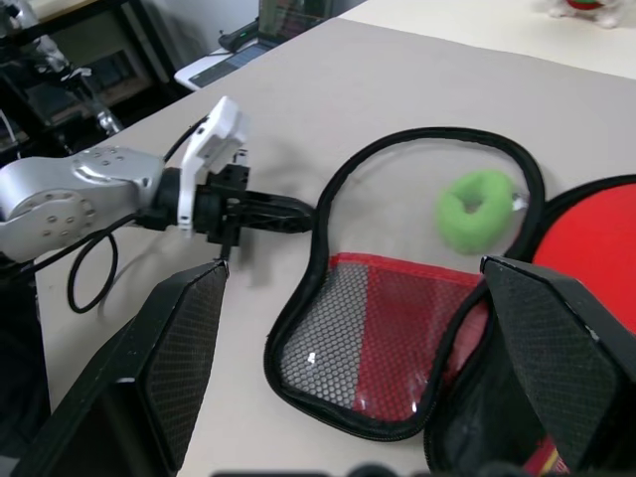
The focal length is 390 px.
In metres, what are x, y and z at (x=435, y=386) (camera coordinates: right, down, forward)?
(0.074, 0.089, 0.235)

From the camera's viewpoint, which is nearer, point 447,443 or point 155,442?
point 155,442

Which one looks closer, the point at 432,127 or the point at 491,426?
the point at 491,426

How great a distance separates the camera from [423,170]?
1.265ft

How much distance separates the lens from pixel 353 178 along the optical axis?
1.326 feet

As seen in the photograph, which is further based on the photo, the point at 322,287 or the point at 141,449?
the point at 322,287

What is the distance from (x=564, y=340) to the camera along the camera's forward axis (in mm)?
71

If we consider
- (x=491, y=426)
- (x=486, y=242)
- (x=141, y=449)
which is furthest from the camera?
(x=486, y=242)

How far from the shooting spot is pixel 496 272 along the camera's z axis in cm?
10.0

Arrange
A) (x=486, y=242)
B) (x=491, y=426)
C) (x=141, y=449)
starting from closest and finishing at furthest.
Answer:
(x=141, y=449) < (x=491, y=426) < (x=486, y=242)

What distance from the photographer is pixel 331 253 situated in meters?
0.35

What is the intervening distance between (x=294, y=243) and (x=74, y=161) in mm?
194

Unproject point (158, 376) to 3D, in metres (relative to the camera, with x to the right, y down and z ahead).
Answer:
(-0.025, 0.023, 0.064)

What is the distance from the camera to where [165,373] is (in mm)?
66

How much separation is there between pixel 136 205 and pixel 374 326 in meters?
0.21

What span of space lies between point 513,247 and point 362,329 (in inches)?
4.94

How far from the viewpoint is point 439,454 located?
21.7cm

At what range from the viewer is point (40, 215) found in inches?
10.46

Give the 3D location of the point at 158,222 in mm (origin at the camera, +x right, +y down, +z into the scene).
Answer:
(-130, -14, 329)

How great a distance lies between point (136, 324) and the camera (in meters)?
0.07

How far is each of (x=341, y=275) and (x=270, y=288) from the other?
2.82 inches

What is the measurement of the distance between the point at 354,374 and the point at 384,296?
6.1 cm
